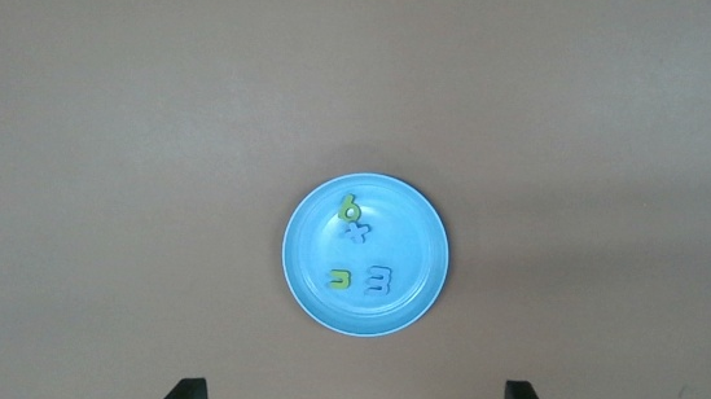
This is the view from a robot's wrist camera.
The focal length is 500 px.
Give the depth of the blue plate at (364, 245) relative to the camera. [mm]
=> 622 mm.
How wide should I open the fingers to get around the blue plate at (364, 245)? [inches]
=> 7.8 in.
